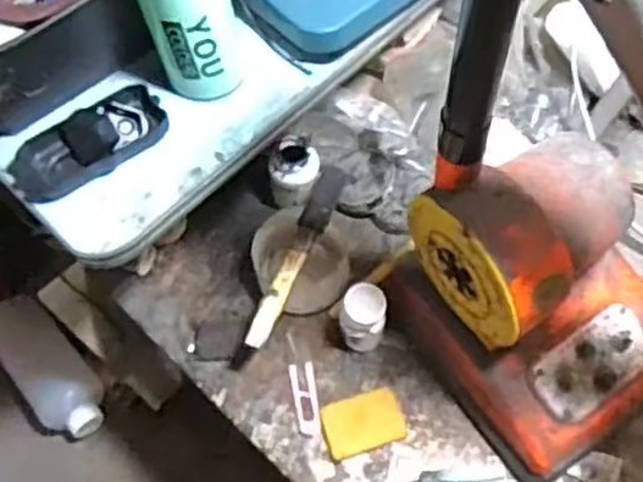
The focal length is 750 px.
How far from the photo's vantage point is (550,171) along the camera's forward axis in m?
0.548

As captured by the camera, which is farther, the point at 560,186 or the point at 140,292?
the point at 140,292

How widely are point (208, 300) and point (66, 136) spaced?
0.228 metres

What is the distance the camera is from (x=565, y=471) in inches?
25.54

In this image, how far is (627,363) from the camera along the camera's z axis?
0.625 m

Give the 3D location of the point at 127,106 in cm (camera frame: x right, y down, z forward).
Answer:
(-15.2, -10.6, 61.0)

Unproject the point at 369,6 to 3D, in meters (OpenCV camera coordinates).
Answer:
(0.040, -0.194, 0.619)

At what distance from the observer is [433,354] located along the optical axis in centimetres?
70.1

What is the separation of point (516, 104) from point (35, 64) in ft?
1.554

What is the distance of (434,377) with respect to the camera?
71.2 cm

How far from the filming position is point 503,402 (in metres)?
0.623

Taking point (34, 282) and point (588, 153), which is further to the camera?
point (34, 282)

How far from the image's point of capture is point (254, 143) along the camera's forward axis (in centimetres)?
61.8

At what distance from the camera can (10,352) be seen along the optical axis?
1023mm

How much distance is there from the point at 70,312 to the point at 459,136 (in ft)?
1.619

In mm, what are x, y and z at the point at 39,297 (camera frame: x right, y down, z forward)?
(-275, 55, 768)

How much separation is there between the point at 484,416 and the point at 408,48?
13.97 inches

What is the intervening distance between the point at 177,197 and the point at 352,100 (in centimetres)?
22.9

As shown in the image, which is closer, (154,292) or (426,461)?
(426,461)

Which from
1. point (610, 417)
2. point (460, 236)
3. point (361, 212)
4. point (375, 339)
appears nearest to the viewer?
point (460, 236)

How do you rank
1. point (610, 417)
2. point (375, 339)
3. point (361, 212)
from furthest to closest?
point (361, 212) > point (375, 339) > point (610, 417)

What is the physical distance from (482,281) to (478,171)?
7.9 cm

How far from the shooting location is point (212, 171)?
0.603m
